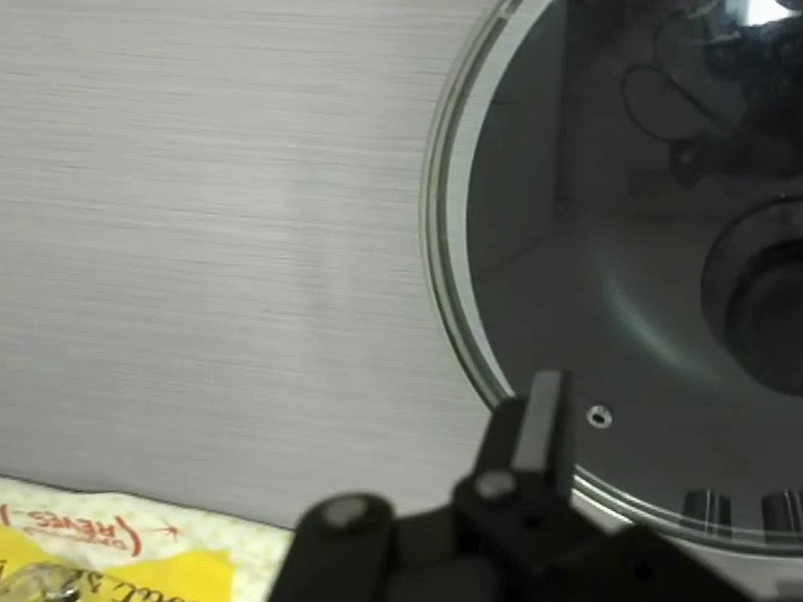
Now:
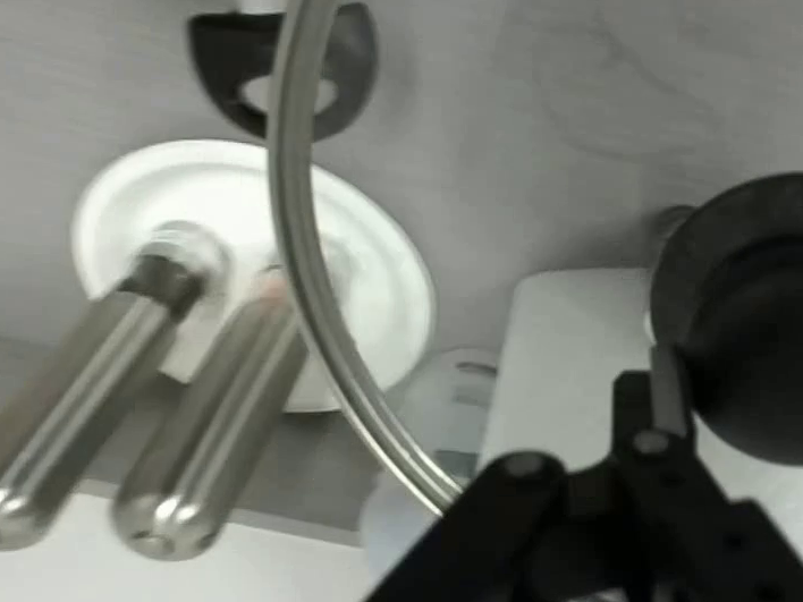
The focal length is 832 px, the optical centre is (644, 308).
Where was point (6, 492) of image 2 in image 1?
out of view
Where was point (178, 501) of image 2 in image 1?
out of view
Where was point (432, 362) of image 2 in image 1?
out of view
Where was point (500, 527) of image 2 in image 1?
on the gripper
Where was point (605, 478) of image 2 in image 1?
on the gripper
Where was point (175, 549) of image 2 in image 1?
out of view
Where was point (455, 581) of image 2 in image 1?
on the gripper
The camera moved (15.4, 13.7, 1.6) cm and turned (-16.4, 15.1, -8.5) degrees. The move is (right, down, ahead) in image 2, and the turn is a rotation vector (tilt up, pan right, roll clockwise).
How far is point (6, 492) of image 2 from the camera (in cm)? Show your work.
Match in image 1: out of view, so can't triangulate
Depth ≈ 40.6 cm
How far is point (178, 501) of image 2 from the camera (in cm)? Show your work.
Match in image 1: out of view, so can't triangulate
Depth ≈ 43.8 cm
